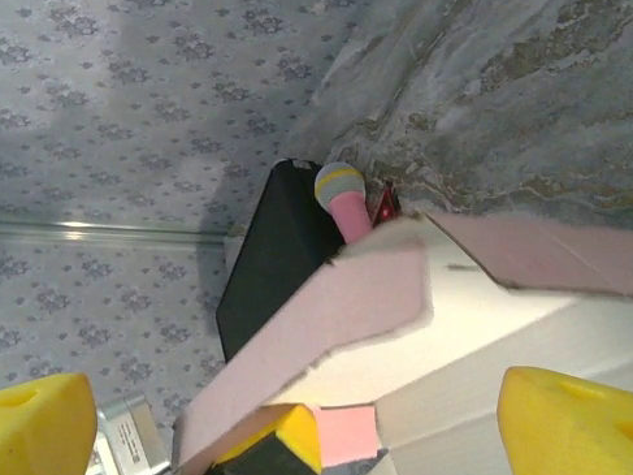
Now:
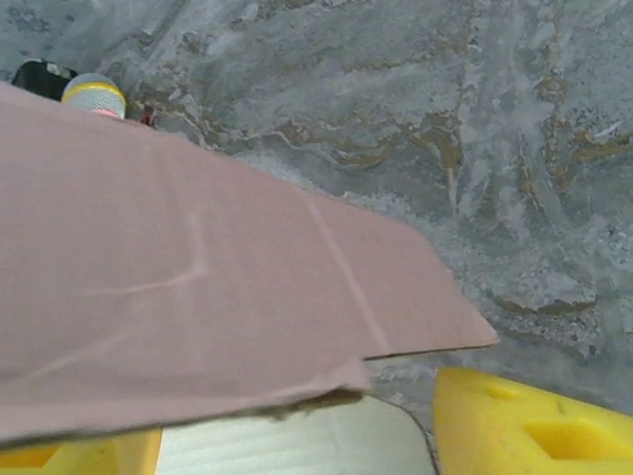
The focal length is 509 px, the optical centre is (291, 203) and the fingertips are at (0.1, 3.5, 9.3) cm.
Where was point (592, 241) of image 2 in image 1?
out of view
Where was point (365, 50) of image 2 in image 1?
[605, 103]
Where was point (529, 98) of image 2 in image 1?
out of view
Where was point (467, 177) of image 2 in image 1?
out of view
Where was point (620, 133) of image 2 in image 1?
out of view
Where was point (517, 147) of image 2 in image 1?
out of view
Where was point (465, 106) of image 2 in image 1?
out of view
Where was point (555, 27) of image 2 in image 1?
out of view
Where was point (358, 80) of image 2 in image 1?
[602, 131]
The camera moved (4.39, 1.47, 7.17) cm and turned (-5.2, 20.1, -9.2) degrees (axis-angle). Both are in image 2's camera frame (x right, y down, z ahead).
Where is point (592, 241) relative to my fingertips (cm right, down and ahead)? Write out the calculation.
In image 1: out of view, so can't triangulate
Depth by eye ≈ 18.5 cm
Right of the camera = (x - centre x) × depth / focal length = (592 - 291) × 18.5 / 509 = 10.9 cm
Down from the camera = (y - centre y) × depth / focal length = (241 - 203) × 18.5 / 509 = 1.4 cm
From the fingertips = (right, down, depth) - fingertips = (10.9, 1.4, 18.5) - (0.1, 3.5, 9.3) = (10.8, -2.1, 9.2) cm
Between the fingers? no
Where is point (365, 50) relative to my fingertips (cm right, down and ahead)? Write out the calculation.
In image 1: (605, 103)
Lens distortion: small
Without the rotation = (605, 103) rotated by (5.2, -20.1, 9.2) degrees = (412, 103)
Disparity in y = 103 - 50 = 53 px
Pixels from centre = 103 - 203 = -100 px
Depth = (focal length × move down - pixels from centre × move ahead) / disparity = (509 × 1.47 - (-100) × 7.17) / 53 = (748.23 - (-717)) / 53 = 1465.23 / 53 = 27.6 cm
Right of the camera = (x - centre x) × depth / focal length = (365 - 291) × 27.6 / 509 = 4.0 cm
Down from the camera = (y - centre y) × depth / focal length = (50 - 203) × 27.6 / 509 = -8.3 cm
From the fingertips = (right, down, depth) - fingertips = (4.0, -8.3, 27.6) - (0.1, 3.5, 9.3) = (3.9, -11.8, 18.3) cm
Between the fingers? no
